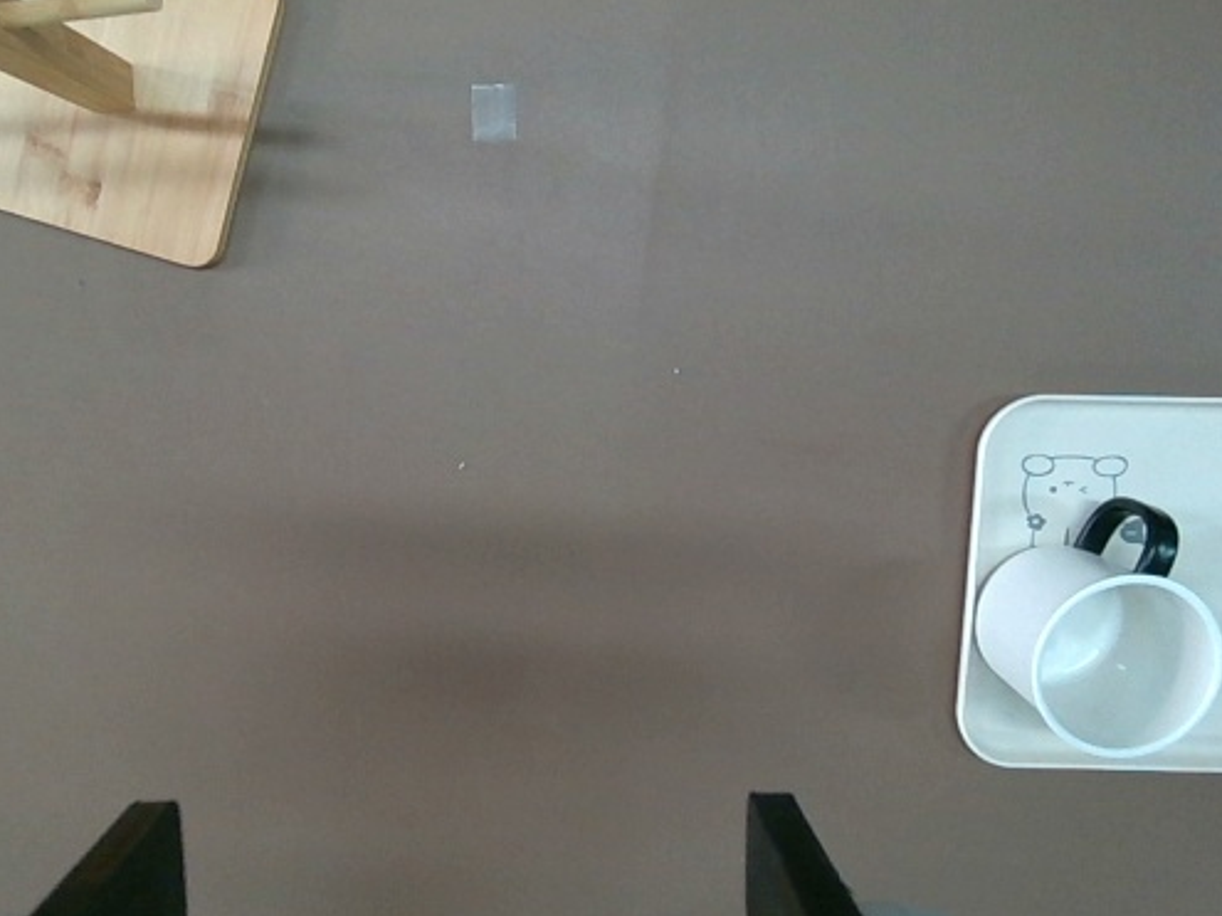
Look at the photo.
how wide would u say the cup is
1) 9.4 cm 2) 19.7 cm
1
